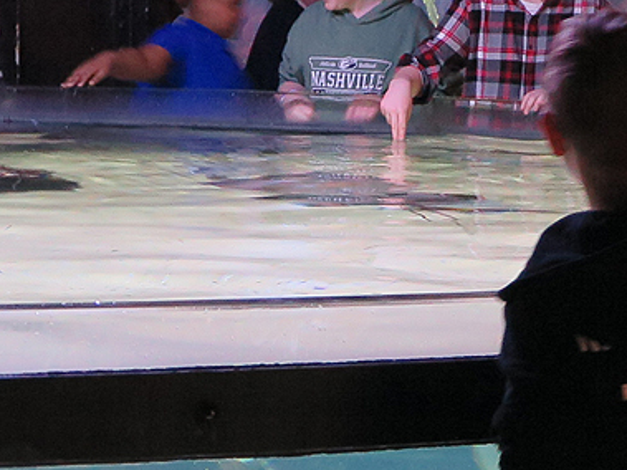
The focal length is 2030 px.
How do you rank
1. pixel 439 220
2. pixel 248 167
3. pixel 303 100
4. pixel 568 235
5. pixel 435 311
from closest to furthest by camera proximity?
pixel 568 235 → pixel 435 311 → pixel 439 220 → pixel 248 167 → pixel 303 100

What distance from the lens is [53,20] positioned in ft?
28.7

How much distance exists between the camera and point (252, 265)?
2823 millimetres

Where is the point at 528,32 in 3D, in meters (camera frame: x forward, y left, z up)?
(5.87, -0.62, 0.59)

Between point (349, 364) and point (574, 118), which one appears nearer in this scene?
point (574, 118)

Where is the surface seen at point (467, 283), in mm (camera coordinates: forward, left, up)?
(2609, -198, -63)

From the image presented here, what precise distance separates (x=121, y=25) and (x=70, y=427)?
7.04m

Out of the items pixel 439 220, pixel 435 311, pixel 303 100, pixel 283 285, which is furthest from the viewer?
pixel 303 100

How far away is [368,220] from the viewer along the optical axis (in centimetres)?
347

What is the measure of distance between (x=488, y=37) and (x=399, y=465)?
4109 mm

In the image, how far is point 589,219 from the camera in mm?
1568

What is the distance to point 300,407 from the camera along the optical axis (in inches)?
73.6

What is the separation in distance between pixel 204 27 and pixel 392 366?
541cm

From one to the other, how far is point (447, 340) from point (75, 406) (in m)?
0.34

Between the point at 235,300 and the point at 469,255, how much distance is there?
114cm

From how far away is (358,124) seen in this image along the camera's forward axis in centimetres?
618

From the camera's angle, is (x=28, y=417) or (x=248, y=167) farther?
(x=248, y=167)

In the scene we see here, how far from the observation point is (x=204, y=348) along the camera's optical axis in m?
1.87

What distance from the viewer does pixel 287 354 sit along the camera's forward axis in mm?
1872

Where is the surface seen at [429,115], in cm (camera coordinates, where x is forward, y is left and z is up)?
(612, -35, 36)

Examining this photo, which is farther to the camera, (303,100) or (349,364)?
(303,100)

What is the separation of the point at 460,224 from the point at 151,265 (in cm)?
74

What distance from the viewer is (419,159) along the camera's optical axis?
198 inches
